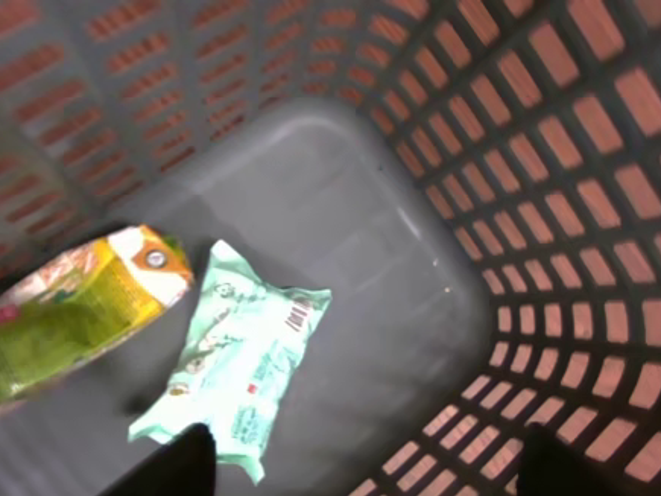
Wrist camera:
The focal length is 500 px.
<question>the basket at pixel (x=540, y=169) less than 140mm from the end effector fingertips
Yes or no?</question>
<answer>No</answer>
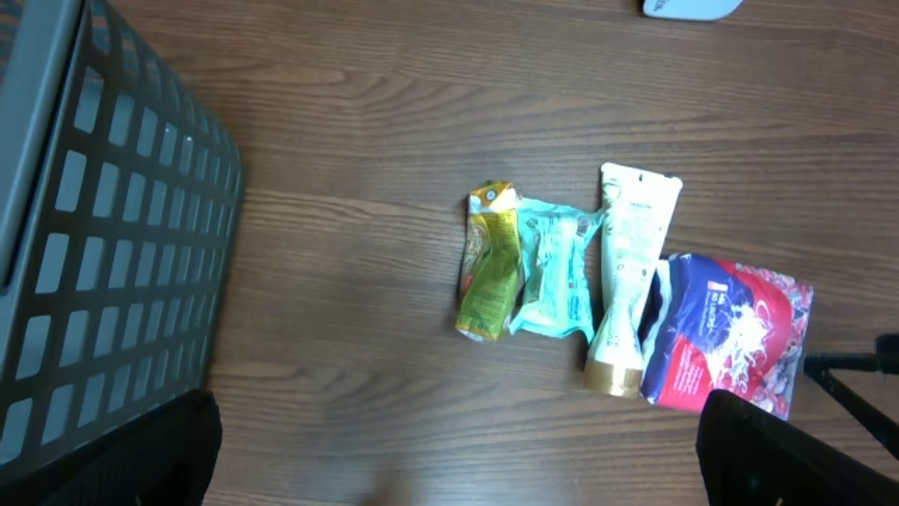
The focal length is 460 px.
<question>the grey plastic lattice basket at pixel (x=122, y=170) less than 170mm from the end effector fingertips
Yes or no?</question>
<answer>No</answer>
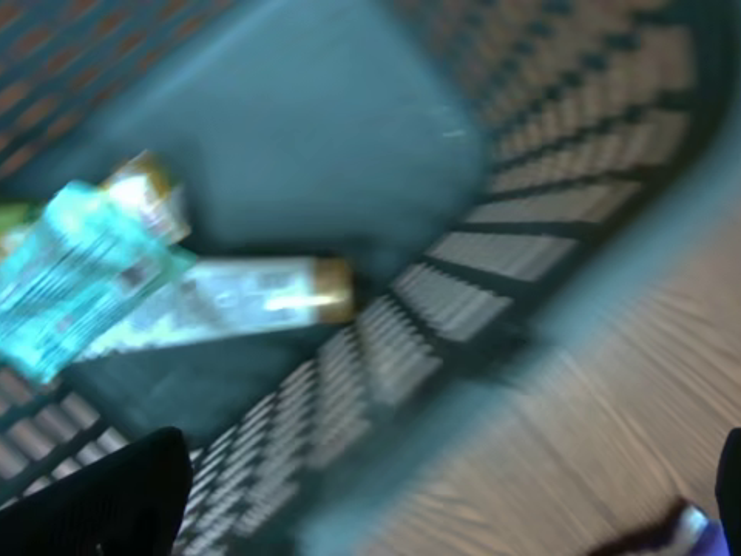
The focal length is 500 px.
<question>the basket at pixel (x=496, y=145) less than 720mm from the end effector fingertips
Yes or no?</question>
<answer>Yes</answer>
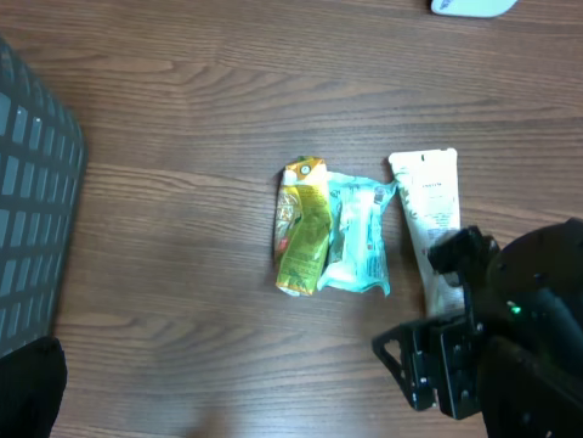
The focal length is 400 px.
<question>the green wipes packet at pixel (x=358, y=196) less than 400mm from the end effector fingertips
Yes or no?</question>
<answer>Yes</answer>
